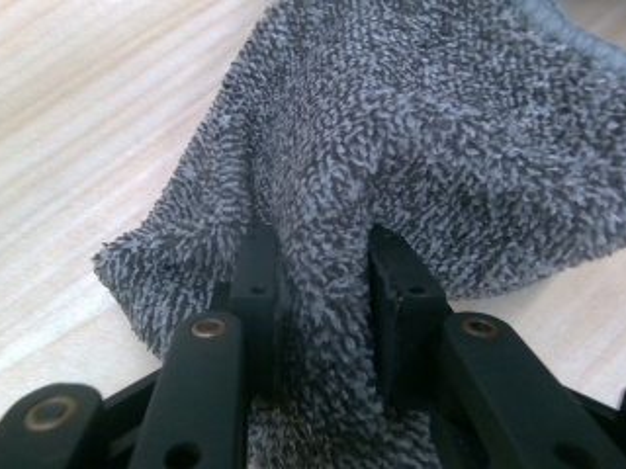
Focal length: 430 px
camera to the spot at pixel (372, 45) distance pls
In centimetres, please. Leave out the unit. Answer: 10.0
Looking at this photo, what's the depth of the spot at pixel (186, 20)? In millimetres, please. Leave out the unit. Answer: 137
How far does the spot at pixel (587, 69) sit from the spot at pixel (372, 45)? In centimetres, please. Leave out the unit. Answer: 4.6
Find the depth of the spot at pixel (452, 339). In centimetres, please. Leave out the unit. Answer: 6.7
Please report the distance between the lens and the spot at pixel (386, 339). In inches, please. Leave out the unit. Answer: 3.0
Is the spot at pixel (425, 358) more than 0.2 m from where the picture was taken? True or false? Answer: False.
